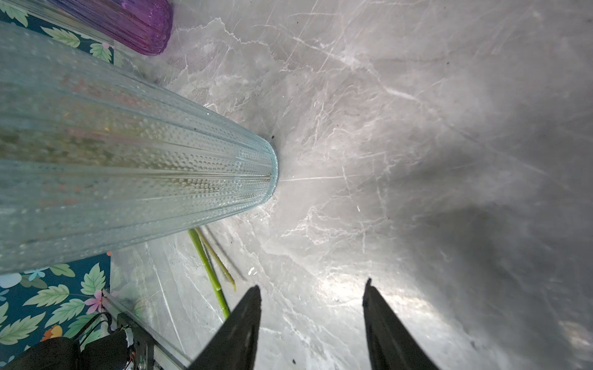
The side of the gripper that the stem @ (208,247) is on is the left.
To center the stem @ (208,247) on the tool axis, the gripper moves 125 mm to the left and 104 mm down.
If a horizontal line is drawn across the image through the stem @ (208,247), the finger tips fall below it.
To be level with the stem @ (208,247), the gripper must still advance 138 mm.
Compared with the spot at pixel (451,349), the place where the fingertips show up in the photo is higher.
